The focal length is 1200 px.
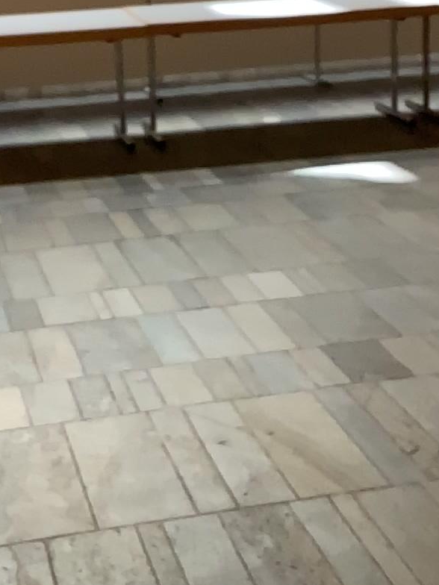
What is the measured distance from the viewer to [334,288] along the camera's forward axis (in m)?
4.51

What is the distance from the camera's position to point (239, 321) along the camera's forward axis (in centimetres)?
423

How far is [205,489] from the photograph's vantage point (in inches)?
124

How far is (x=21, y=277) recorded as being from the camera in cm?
472

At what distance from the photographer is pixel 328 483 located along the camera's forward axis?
317 centimetres

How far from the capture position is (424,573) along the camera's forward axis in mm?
2798

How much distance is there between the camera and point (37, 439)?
3.42 m
